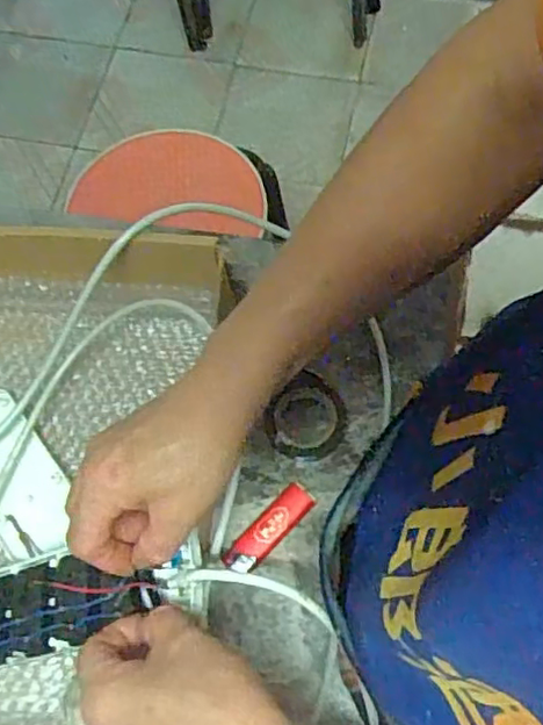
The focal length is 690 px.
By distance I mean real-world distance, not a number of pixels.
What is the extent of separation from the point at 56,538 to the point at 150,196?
0.65 m

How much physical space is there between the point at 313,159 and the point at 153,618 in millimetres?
1345

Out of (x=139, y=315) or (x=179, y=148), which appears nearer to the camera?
(x=139, y=315)

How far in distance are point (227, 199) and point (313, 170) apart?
55.9 cm

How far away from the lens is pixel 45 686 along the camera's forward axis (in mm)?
486

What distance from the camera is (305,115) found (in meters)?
1.55

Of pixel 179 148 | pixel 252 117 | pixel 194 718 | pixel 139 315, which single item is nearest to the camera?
pixel 194 718

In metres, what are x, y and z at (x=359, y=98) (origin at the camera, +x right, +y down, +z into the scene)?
(0.194, -0.581, 1.529)

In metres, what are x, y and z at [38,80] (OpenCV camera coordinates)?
(-0.548, -0.665, 1.671)

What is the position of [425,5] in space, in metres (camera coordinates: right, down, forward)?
(0.381, -0.881, 1.713)

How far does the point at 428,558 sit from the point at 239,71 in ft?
4.92

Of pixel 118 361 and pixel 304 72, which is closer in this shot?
pixel 118 361

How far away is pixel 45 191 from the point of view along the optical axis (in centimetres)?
152.8

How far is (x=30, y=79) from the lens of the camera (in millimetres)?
1673

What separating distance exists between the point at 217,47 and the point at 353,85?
0.32m

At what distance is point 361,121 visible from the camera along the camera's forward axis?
1520 mm

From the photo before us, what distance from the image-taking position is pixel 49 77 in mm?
1669

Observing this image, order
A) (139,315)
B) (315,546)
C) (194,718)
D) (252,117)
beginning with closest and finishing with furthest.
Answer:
1. (194,718)
2. (315,546)
3. (139,315)
4. (252,117)

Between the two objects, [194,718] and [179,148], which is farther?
[179,148]

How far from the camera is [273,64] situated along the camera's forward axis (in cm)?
160.1

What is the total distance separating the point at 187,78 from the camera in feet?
5.03

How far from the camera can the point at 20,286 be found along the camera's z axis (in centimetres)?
56.4

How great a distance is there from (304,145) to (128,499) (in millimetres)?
1329
